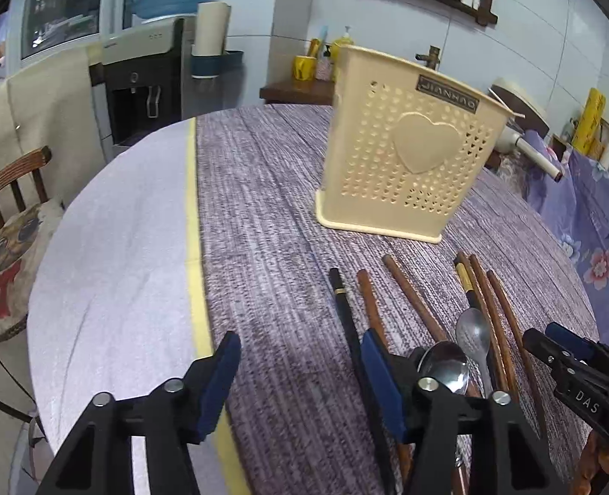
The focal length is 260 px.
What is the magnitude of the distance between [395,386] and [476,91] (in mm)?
193

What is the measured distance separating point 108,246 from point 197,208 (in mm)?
92

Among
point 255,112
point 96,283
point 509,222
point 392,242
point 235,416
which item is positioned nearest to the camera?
point 235,416

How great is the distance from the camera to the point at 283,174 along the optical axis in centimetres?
29.6

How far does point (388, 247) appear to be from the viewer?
22.9 cm

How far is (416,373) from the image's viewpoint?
3.06 inches

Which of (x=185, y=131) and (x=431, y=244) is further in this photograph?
(x=185, y=131)

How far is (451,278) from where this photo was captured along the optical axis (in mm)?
214

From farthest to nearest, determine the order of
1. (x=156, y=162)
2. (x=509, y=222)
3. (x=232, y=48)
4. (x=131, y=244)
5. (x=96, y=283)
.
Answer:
(x=232, y=48) > (x=509, y=222) > (x=156, y=162) > (x=131, y=244) > (x=96, y=283)

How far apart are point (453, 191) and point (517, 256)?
6.61 inches

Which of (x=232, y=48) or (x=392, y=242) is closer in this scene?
(x=392, y=242)

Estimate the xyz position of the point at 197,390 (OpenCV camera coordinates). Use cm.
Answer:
(-3.5, 4.5, 7.0)

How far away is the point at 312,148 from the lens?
1.175 feet

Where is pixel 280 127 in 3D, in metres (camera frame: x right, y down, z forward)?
(-0.039, -0.204, 0.411)

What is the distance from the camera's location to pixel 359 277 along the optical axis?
0.645 ft

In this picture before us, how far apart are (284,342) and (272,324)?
14mm

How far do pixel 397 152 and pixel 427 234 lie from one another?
0.099 meters

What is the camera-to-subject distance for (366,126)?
0.550ft

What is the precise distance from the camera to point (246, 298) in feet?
0.562

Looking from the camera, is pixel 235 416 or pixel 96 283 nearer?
pixel 235 416

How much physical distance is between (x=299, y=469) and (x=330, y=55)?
118.0cm

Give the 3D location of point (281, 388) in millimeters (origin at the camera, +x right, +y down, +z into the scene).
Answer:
(-13, 78, 131)

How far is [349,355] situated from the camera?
151 mm
